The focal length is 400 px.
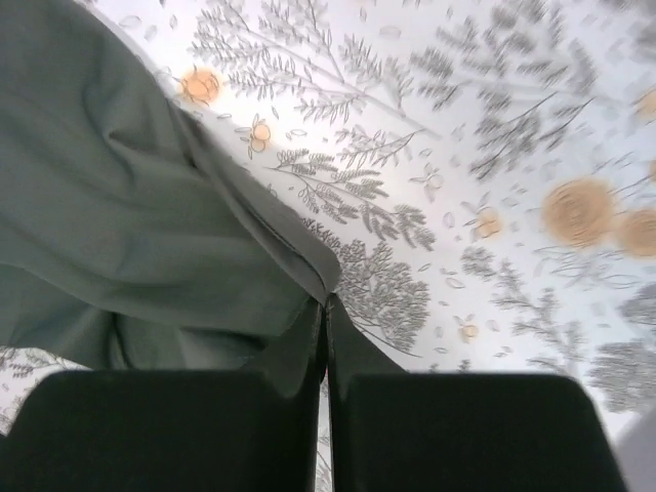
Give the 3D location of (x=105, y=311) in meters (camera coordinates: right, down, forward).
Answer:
(-0.133, 0.036, 0.238)

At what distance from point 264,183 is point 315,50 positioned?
81 mm

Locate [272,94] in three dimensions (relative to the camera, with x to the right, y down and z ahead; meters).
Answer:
(-0.033, -0.091, 0.235)

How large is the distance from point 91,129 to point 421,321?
0.748ft

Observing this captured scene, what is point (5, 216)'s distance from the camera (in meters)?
0.24

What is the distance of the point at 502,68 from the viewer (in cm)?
22.4

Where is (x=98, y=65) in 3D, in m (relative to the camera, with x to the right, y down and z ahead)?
(-0.133, -0.108, 0.231)

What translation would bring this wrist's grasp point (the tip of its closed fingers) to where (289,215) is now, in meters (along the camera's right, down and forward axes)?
(-0.022, -0.040, 0.090)

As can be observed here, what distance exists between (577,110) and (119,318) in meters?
0.29

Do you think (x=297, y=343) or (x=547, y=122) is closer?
(x=297, y=343)

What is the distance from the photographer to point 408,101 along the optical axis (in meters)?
0.23

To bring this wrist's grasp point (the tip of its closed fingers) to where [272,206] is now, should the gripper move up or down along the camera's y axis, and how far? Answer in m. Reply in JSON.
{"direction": "up", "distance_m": 0.044}

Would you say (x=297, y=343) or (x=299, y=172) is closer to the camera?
(x=297, y=343)

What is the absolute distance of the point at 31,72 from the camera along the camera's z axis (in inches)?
9.14

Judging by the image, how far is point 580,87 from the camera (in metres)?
0.22

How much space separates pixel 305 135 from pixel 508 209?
0.416 ft

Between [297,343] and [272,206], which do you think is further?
[272,206]

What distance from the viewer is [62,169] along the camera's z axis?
0.769ft

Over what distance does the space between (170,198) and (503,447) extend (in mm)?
228

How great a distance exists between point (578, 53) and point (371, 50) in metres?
0.11

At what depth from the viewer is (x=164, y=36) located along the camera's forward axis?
0.767 ft

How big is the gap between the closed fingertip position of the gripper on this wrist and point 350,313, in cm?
10.6

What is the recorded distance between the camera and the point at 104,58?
0.23 meters

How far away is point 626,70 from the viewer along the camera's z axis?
0.719 ft

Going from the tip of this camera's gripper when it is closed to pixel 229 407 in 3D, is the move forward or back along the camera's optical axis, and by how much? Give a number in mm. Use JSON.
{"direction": "back", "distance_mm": 117}
